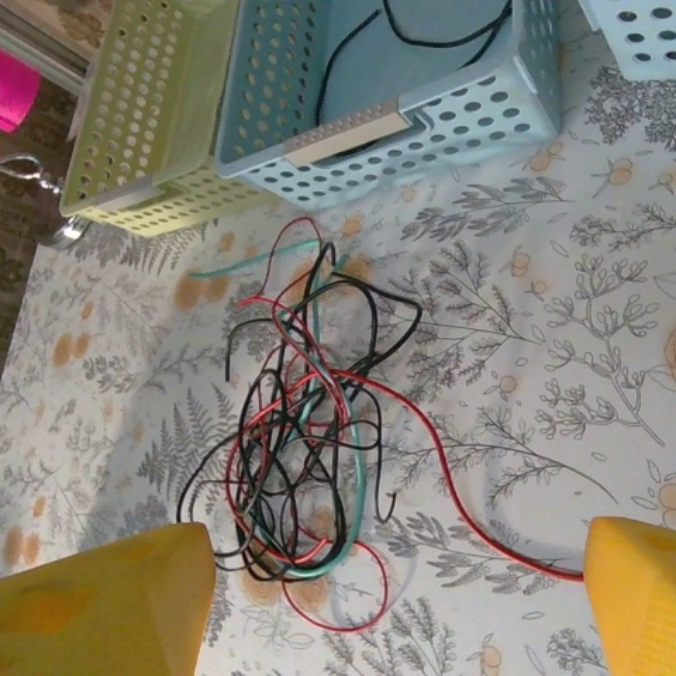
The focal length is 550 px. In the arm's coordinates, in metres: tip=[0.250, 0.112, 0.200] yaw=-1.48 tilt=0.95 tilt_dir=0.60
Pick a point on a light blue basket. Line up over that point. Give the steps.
Light blue basket: at (437, 116)
Going straight down, the gripper lands at: (639, 538)
Gap right in the picture ≈ -0.052 m
Gap up in the picture ≈ 0.208 m
Picture right, in the arm's axes = (cos(yaw), sin(yaw)) = (cos(-1.48), sin(-1.48)) = (0.091, -0.996)
Picture up, in the arm's axes = (-sin(yaw), cos(yaw)) = (0.996, 0.091)
Move = gap right · picture right + gap up · picture up = -0.052 · (0.091, -0.996) + 0.208 · (0.996, 0.091) = (0.202, 0.071) m
New position = tip + move = (0.250, 0.112) + (0.202, 0.071) = (0.452, 0.183) m
Distance to move = √(0.202² + 0.071²) = 0.214 m
Lined up before moving (within 0.02 m)? 0.214 ≥ 0.02, so no
